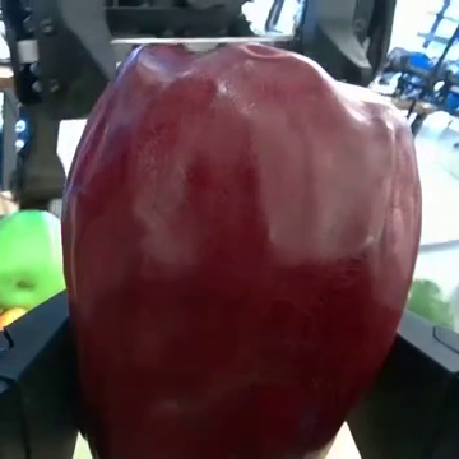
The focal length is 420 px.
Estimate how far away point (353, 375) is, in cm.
6.8
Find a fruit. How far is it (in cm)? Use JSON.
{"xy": [241, 225], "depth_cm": 6.0}
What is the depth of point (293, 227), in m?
0.060
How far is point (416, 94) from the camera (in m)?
3.454
